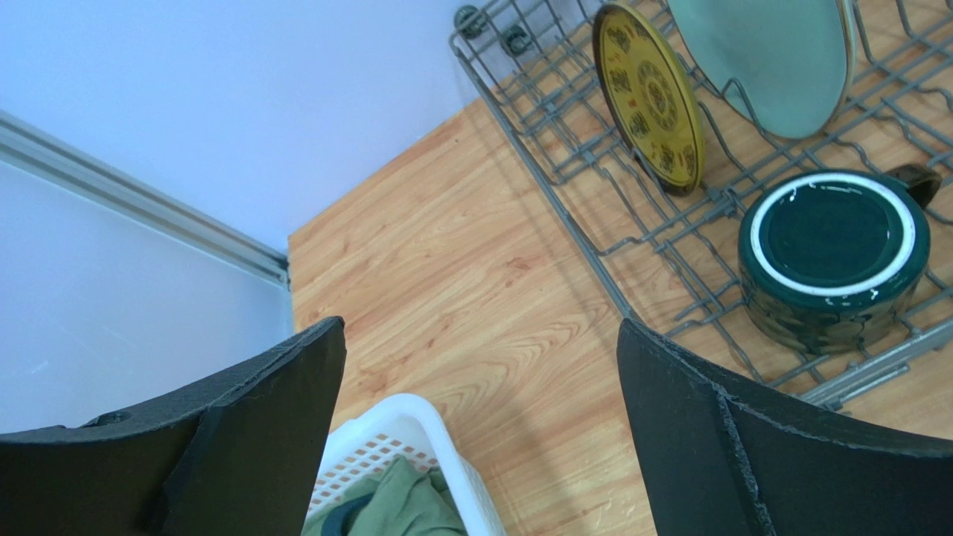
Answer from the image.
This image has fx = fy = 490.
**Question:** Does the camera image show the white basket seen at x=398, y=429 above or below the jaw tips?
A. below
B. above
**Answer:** A. below

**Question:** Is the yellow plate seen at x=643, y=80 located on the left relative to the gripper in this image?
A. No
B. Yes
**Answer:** A. No

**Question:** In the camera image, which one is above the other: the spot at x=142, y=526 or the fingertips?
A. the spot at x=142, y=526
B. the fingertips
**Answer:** B. the fingertips

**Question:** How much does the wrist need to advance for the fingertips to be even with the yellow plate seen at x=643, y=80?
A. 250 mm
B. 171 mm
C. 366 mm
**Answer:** A. 250 mm

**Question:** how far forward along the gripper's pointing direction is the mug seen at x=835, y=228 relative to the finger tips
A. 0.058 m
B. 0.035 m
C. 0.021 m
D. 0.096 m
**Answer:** D. 0.096 m

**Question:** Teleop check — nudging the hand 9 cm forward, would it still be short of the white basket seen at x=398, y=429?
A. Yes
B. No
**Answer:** B. No

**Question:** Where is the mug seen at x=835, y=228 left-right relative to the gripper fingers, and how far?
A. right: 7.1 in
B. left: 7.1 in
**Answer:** A. right: 7.1 in

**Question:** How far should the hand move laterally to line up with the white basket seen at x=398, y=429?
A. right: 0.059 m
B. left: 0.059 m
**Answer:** B. left: 0.059 m

